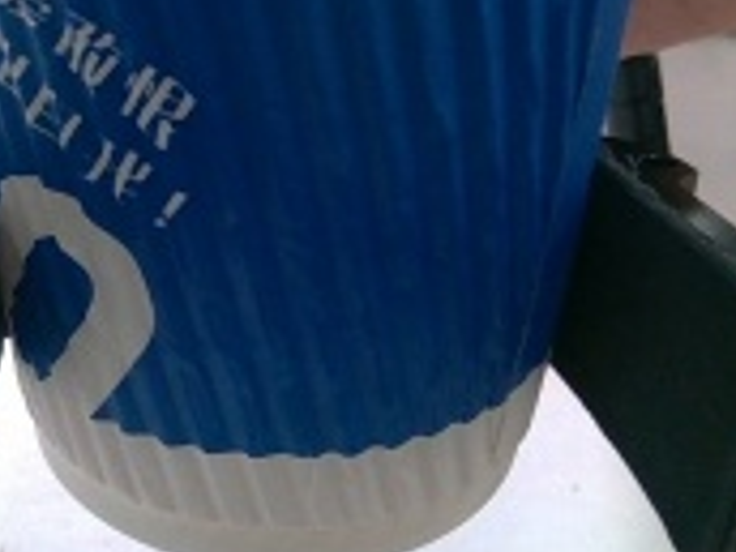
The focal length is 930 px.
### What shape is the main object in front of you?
Round, tapering slightly towards the bottom

### Give me the range from the camera to the cup at pixel (280, 104).
6.8 centimeters

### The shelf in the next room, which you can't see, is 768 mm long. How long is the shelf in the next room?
The shelf in the next room is 768 mm long.

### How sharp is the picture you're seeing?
It's rather blurry and low in detail.

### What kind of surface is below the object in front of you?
A bright white surface

